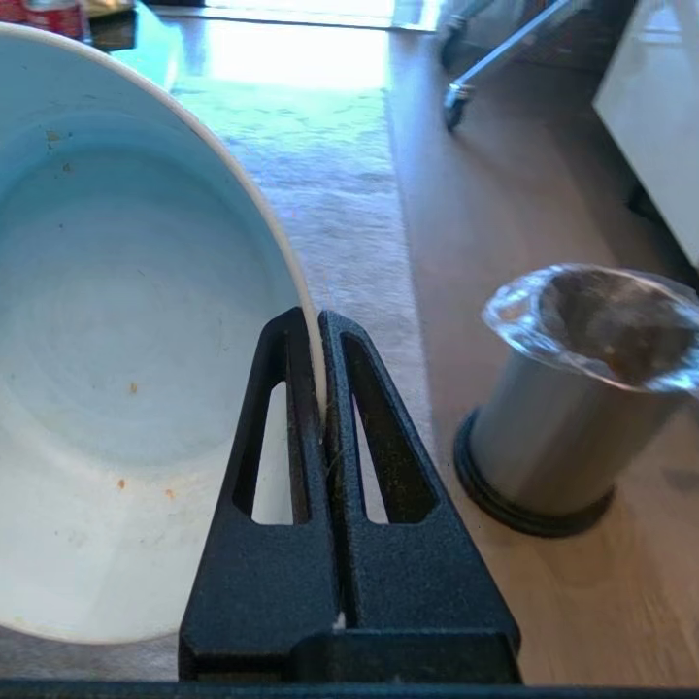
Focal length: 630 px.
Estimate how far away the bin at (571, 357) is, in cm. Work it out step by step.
True span ≈ 27.5 cm
Endpoints: (531, 272), (623, 469)
Span in the image = √((623 − 531)² + (469 − 272)²) = 217 px
Distance = focal length × true span ÷ span in the image = 630 × 27.5 ÷ 217 = 79.8 cm
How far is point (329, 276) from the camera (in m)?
1.222
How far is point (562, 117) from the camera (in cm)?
170.9
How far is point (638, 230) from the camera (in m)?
1.376
